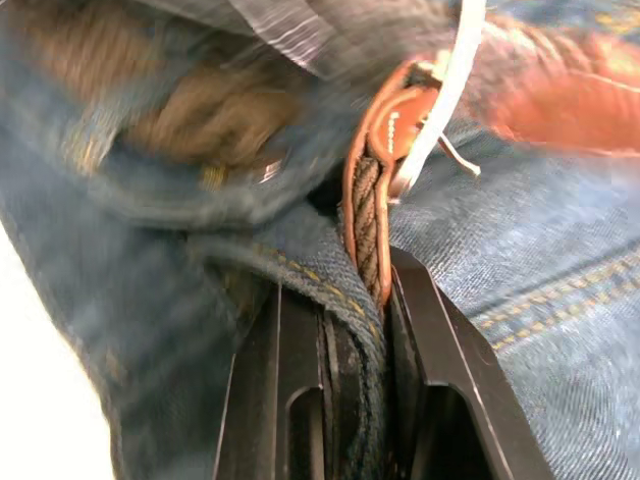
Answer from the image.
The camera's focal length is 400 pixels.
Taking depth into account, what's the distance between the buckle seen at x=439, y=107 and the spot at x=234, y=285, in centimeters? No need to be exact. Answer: roughly 6 centimetres
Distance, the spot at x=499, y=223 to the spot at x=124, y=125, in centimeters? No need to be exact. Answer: It's about 11 centimetres.
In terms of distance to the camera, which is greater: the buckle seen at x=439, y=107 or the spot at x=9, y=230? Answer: The spot at x=9, y=230 sits farther back.
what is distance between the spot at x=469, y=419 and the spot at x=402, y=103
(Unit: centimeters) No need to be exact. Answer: Straight line: 5 centimetres.
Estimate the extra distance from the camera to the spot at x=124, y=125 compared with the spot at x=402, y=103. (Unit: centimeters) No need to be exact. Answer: The gap is 3 centimetres.
